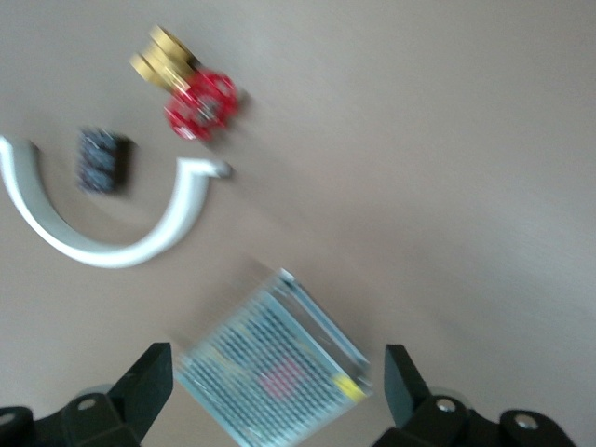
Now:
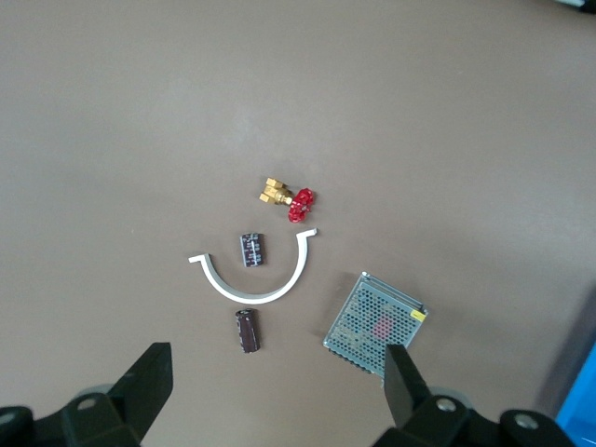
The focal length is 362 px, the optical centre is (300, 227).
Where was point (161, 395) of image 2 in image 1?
on the gripper
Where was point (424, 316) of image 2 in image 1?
[359, 392]
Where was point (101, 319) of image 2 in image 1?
out of view
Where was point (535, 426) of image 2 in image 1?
on the gripper
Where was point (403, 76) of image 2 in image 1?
out of view
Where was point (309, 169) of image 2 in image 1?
[250, 45]
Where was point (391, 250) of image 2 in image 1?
[347, 252]
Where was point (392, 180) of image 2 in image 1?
[398, 121]
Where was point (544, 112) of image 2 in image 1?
out of view
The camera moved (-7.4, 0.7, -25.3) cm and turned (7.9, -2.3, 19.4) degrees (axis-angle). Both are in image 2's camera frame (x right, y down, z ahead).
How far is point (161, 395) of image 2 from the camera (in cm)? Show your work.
Match in image 1: it moves with the camera, so can't triangulate
Depth by eye ~ 14.1 cm
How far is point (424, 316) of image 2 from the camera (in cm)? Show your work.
Match in image 1: (359, 392)
Lens distortion: small
Corrected for the turn = (359, 392) rotated by (-7.9, 2.3, -19.4) degrees = (443, 423)
Shift in y = 423 - 316 = 107 px
Pixels from centre = 423 - 227 = 196 px
Depth = (focal length * move down - pixels from centre * move ahead) / shift = (362 * 0.7 - 196 * (-25.3)) / 107 = (253.4 - (-4958.8)) / 107 = 5212.2 / 107 = 48.7 cm
